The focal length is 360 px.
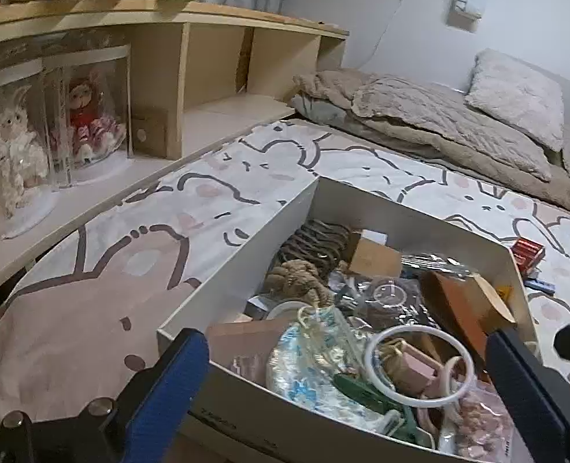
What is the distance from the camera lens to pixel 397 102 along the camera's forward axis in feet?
3.167

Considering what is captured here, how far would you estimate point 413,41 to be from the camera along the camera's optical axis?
4.002 ft

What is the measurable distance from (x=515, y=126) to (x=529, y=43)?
0.440 meters

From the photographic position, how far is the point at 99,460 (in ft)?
0.186

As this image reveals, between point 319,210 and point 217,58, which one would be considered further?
point 217,58

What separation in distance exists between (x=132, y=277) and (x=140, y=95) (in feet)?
1.176

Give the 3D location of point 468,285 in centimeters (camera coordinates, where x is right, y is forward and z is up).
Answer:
(19.1, 33.6, -5.7)

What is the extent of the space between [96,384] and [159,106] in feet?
1.535

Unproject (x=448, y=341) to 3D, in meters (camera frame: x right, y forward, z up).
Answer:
(0.126, 0.250, -0.088)

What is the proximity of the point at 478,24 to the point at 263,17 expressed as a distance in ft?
3.093

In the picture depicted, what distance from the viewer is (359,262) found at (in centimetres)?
36.9

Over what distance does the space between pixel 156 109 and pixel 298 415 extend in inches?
22.19

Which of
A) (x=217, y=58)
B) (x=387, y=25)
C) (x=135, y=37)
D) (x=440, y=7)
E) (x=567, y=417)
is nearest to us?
(x=567, y=417)

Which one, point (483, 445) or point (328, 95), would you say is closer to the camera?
point (483, 445)

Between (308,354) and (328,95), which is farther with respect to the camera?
(328,95)

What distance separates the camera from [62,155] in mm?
474

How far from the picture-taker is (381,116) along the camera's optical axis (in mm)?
980

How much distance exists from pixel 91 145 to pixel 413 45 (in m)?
1.247

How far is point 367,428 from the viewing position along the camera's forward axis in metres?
0.192

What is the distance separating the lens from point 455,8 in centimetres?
104.8

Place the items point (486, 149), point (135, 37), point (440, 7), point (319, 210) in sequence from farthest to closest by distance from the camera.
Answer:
point (440, 7) > point (486, 149) > point (135, 37) > point (319, 210)

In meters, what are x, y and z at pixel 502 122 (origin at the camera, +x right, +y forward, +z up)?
(0.711, 0.984, 0.371)

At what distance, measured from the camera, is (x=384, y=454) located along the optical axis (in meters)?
0.159
